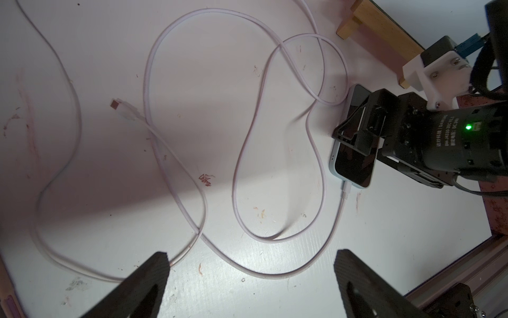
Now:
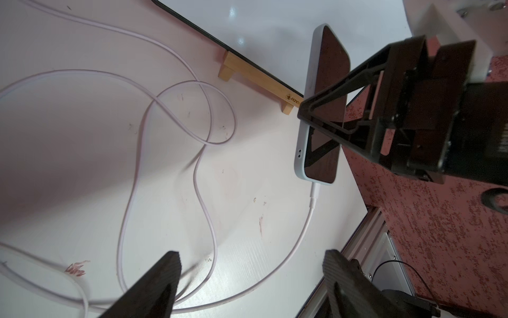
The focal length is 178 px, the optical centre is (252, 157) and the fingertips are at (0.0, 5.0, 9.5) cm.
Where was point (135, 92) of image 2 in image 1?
[264, 36]
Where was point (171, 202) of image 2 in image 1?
[280, 148]
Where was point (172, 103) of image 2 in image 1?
[292, 53]
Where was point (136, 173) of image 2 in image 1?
[255, 113]
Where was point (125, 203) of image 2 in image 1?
[244, 137]
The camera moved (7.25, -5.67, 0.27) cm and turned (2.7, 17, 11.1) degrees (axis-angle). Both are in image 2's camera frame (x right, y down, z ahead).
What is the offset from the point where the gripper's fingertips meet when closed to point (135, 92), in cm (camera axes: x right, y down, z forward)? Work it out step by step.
In image 1: (264, 36)
Lens distortion: small
Corrected for the turn = (264, 36) rotated by (-2.7, -17, -11.1) degrees = (188, 48)
Shift in x = 188 - 135 = 53 px
Pixels from centre = 188 - 252 = -64 px
Depth = (focal length · move right - pixels from centre · move ahead) / shift = (178 · 7.25 - (-64) · 0.27) / 53 = (1290.5 - (-17.28)) / 53 = 1307.78 / 53 = 24.7 cm
Right of the camera ≈ -16.2 cm
Down from the camera ≈ -8.5 cm
From the fingertips = (right, down, depth) - fingertips = (-16.2, -8.5, 24.7) - (0.0, 5.0, 9.5) = (-16.2, -13.5, 15.2) cm
Between the fingers? no
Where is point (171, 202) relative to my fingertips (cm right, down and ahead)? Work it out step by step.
In image 1: (280, 148)
Lens distortion: small
Corrected for the turn = (280, 148) rotated by (-2.7, -17, -11.1) degrees = (226, 156)
Shift in x = 226 - 171 = 55 px
Pixels from centre = 226 - 252 = -26 px
Depth = (focal length · move right - pixels from centre · move ahead) / shift = (178 · 7.25 - (-26) · 0.27) / 55 = (1290.5 - (-7.02)) / 55 = 1297.52 / 55 = 23.6 cm
Right of the camera ≈ -10.7 cm
Down from the camera ≈ 5.6 cm
From the fingertips = (right, down, depth) - fingertips = (-10.7, 5.6, 23.6) - (0.0, 5.0, 9.5) = (-10.7, 0.6, 14.1) cm
Between the fingers? no
